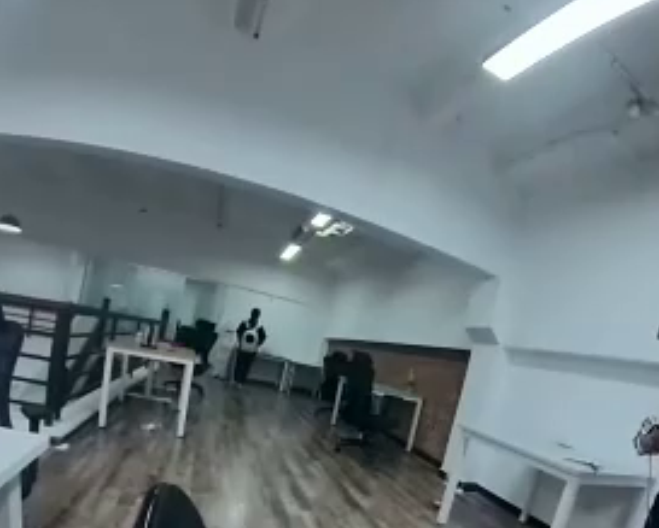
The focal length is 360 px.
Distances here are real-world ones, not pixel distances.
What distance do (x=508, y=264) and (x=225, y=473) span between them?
323.4 centimetres

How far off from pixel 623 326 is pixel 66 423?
4.374 meters

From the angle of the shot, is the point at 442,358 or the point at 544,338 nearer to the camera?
the point at 544,338

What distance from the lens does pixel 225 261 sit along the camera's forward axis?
540.6cm

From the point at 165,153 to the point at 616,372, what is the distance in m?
3.701

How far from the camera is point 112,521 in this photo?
1.340 m

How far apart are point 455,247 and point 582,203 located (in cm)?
120.7

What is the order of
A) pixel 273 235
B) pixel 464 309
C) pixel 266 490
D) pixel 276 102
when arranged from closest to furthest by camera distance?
pixel 266 490 → pixel 276 102 → pixel 464 309 → pixel 273 235

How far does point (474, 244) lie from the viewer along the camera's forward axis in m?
3.439

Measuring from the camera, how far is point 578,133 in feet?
8.969

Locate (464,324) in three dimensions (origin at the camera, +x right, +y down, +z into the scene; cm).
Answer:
(154.4, 62.9, 401.3)

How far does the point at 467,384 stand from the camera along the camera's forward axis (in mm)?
3472

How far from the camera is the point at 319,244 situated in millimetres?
5821

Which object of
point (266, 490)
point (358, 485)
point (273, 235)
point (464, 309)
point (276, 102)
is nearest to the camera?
point (266, 490)

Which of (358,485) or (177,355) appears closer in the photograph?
(358,485)

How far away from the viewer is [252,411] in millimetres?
4862

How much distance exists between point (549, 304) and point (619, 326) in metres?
0.712

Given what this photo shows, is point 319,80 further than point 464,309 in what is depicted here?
No

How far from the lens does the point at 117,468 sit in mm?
1966

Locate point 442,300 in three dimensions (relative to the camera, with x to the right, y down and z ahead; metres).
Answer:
(1.438, 0.413, 4.574)

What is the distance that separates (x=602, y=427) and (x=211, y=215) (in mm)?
5321

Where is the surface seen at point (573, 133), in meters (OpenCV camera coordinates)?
(1.921, -1.194, 2.782)

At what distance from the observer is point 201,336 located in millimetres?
5079
